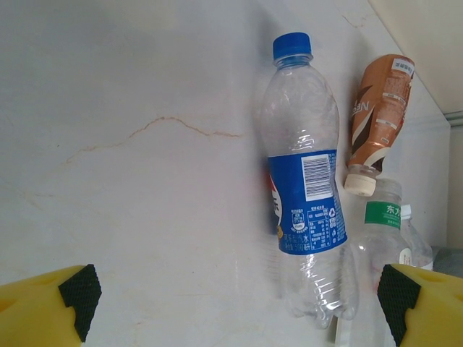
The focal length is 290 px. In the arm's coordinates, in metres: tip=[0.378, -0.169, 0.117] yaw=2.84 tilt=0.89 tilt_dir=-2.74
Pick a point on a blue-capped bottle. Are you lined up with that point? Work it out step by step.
Blue-capped bottle: pixel (298, 121)
Where the gripper would land, going straight down: (122, 244)
Error right in the image: about 0.110 m
Error up in the image: about 0.081 m
Image right, in the arm's axes = (cos(yaw), sin(yaw)) = (cos(2.84), sin(2.84)) = (-0.955, 0.297)
Image up, in the arm's axes = (-sin(yaw), cos(yaw)) = (-0.297, -0.955)
Move = error right * image right + error up * image up = 0.110 * (-0.955, 0.297) + 0.081 * (-0.297, -0.955) = (-0.129, -0.045) m
Target = tip + move = (0.378, -0.169) + (-0.129, -0.045) = (0.249, -0.214) m
Distance to move = sqrt((-0.129)^2 + (-0.045)^2) = 0.137 m
Lined up (within 0.02 m)? 0.137 >= 0.02, so no
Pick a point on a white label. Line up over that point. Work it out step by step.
White label: pixel (402, 65)
Where the gripper would land, going straight down: (122, 244)
Error right in the image: about 0.286 m
Error up in the image: about 0.172 m
Image right, in the arm's axes = (cos(yaw), sin(yaw)) = (cos(2.84), sin(2.84)) = (-0.955, 0.297)
Image up, in the arm's axes = (-sin(yaw), cos(yaw)) = (-0.297, -0.955)
Move = error right * image right + error up * image up = 0.286 * (-0.955, 0.297) + 0.172 * (-0.297, -0.955) = (-0.324, -0.079) m
Target = tip + move = (0.378, -0.169) + (-0.324, -0.079) = (0.054, -0.248) m
Distance to move = sqrt((-0.324)^2 + (-0.079)^2) = 0.333 m
Lined up to begin with (within 0.02 m)? 0.333 >= 0.02, so no
